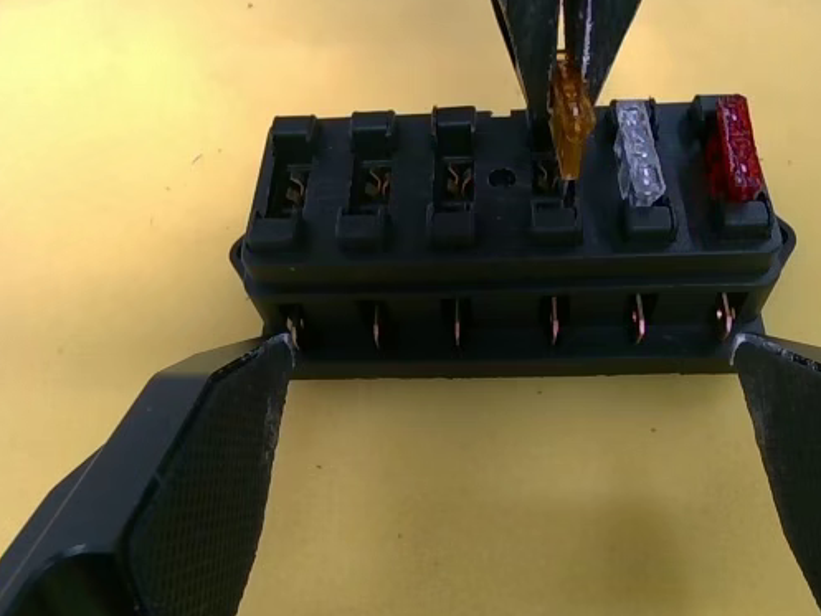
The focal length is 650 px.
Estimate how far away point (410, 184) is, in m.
0.117
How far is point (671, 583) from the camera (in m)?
0.103
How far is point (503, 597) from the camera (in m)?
0.105
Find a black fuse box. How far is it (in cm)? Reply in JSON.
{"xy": [415, 246], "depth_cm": 11.0}
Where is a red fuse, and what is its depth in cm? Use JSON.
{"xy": [735, 174], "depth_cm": 10.3}
